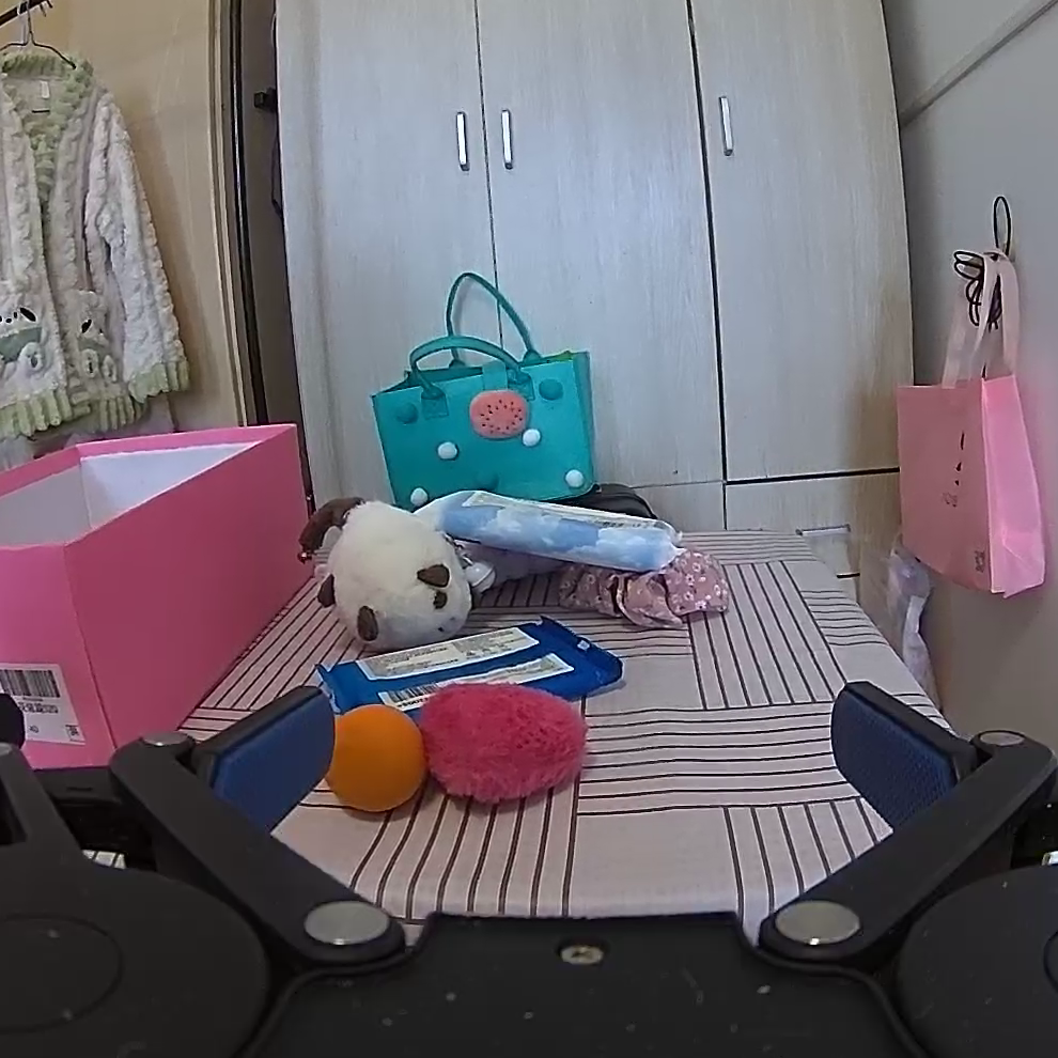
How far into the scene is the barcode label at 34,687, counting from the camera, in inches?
11.3 in
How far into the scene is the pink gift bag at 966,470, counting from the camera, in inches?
37.1 in
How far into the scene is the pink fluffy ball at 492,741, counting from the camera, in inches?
11.1 in
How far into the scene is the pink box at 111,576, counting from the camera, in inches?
11.9 in
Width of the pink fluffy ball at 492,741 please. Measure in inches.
2.4 in
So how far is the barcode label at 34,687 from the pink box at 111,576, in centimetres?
6.4 cm
